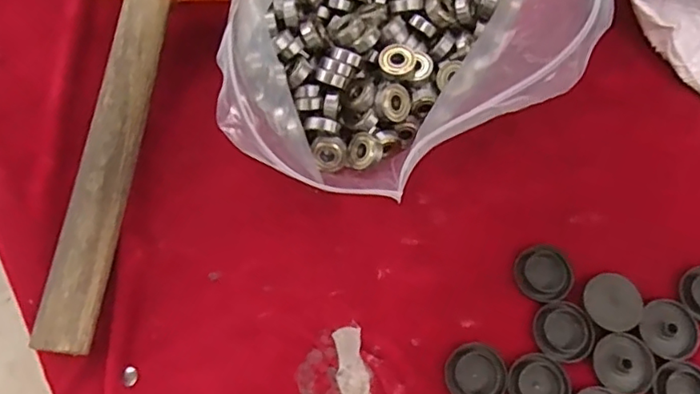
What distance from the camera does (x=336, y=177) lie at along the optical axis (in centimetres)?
33.9

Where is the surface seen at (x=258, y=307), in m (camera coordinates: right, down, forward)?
(-0.052, 0.062, 0.332)

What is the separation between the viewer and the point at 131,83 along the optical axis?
1.125 feet

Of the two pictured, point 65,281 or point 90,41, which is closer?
point 65,281

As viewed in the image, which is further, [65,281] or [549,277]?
[549,277]

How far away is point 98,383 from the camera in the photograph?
31.3 cm

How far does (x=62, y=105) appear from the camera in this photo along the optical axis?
37.3 cm

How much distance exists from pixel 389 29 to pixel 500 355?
0.642 feet

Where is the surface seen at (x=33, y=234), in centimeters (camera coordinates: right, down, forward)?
(-18.9, 2.2, 35.1)

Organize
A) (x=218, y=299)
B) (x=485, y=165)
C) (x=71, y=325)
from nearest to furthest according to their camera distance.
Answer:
(x=71, y=325) → (x=218, y=299) → (x=485, y=165)

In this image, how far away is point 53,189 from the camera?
1.167 ft

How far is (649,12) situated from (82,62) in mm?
371

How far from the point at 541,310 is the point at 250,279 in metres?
0.166

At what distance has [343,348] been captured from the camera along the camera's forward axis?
325 mm

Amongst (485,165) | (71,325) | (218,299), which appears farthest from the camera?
(485,165)

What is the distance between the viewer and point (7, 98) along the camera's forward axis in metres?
0.368

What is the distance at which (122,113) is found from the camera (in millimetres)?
334

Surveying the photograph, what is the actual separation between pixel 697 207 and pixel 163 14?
353mm

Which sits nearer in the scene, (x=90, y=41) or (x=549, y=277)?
(x=549, y=277)

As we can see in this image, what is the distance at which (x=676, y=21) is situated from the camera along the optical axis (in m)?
0.384

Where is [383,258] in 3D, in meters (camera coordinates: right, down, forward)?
(0.019, 0.036, 0.345)

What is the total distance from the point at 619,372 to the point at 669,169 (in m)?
0.134

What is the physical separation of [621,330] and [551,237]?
0.210 ft
